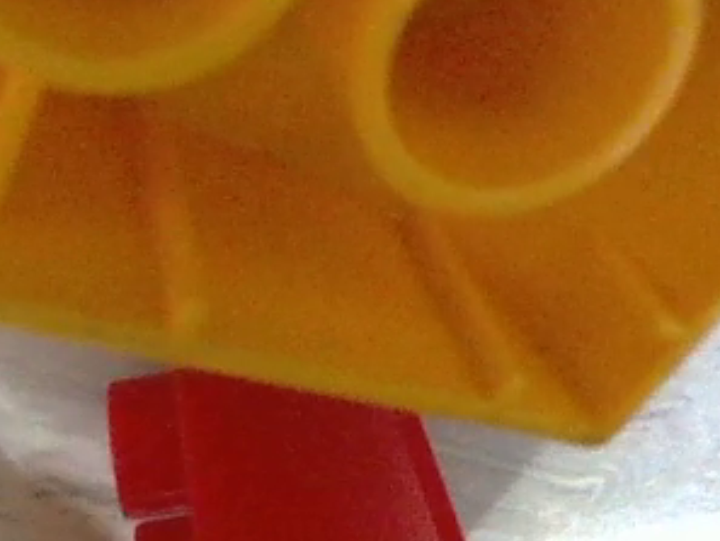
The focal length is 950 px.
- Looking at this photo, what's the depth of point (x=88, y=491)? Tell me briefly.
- From the lens, point (x=88, y=491) is about 76 millimetres away.
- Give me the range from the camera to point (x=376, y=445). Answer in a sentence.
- Seen from the camera, point (x=376, y=445) lies at a depth of 63 millimetres.
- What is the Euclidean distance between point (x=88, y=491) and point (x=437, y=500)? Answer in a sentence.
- Measured point to point, point (x=88, y=491) and point (x=437, y=500) are 30 millimetres apart.
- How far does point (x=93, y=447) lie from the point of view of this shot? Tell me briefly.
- Point (x=93, y=447) is at a depth of 73 millimetres.
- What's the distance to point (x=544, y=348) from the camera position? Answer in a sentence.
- As far as I can tell, point (x=544, y=348) is 48 millimetres from the camera.
